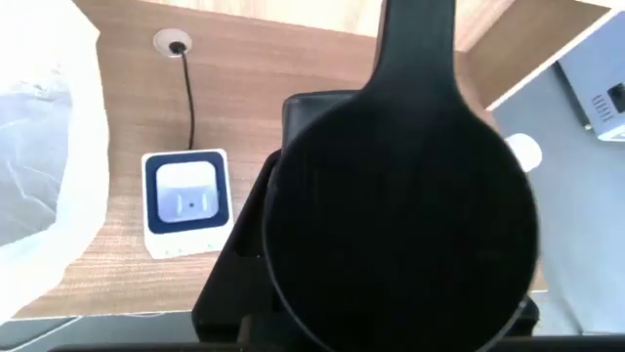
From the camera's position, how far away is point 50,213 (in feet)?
1.223
